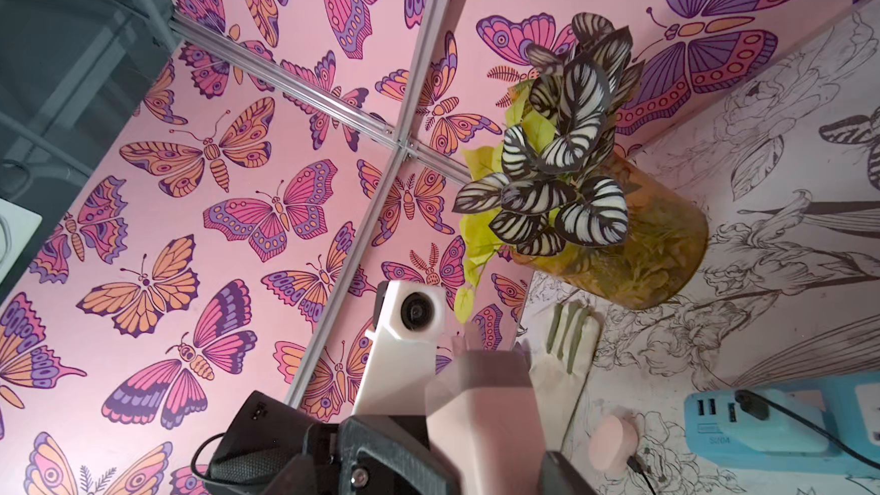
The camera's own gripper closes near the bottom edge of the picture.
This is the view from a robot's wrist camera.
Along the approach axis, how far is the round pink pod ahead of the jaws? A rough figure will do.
19 cm

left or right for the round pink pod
right

